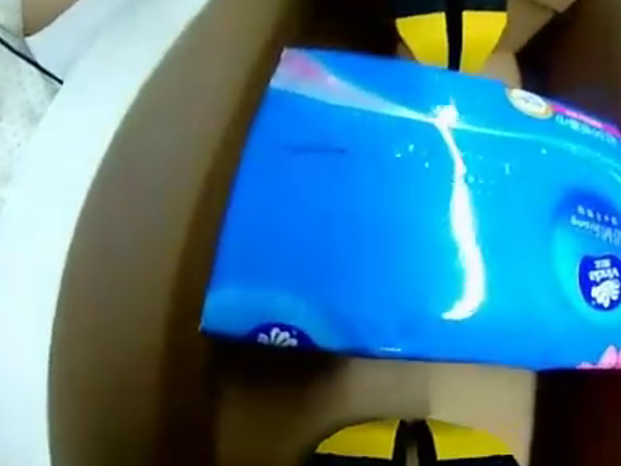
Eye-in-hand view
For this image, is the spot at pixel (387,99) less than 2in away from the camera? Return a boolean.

False

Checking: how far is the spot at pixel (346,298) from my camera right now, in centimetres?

About 7.5cm.

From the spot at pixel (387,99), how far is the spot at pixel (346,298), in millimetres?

About 58mm.

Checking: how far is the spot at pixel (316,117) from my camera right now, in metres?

About 0.092m.

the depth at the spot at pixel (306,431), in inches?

About 4.4in.

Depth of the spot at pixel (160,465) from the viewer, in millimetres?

About 71mm.

